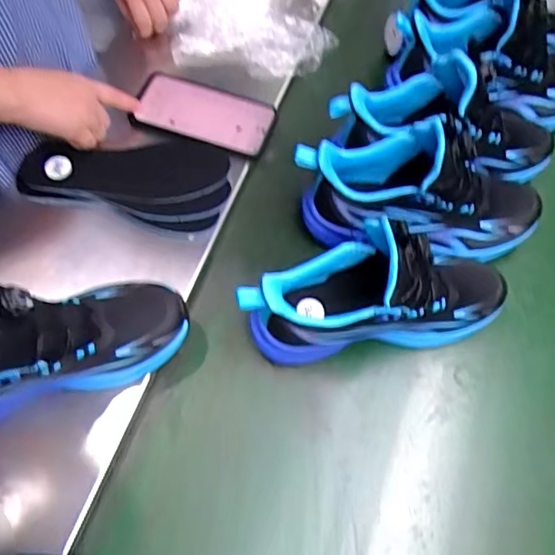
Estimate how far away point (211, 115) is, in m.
0.628
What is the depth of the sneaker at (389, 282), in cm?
49.9
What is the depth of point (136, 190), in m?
0.582
